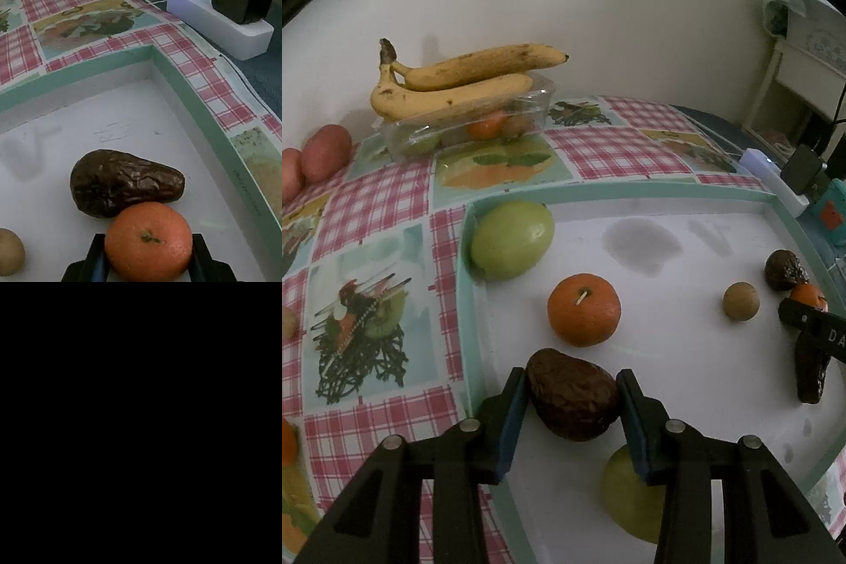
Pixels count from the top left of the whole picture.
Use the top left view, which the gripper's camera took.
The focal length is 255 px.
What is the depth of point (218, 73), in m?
0.186
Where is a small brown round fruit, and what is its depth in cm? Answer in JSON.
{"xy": [0, 252], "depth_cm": 10.7}
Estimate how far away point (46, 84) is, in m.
0.154
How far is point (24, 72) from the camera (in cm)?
18.6
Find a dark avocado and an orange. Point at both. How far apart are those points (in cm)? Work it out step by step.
Dark avocado: at (124, 187), depth ≈ 11.5 cm
Orange: at (148, 251), depth ≈ 9.8 cm
Gap across the image ≈ 2.7 cm
Depth gap = 11.5 − 9.8 = 1.7 cm
Total distance = √(gap across the image² + depth gap²) = √(2.7² + 1.7²) = 3.2 cm
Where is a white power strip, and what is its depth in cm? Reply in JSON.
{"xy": [220, 20], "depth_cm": 19.2}
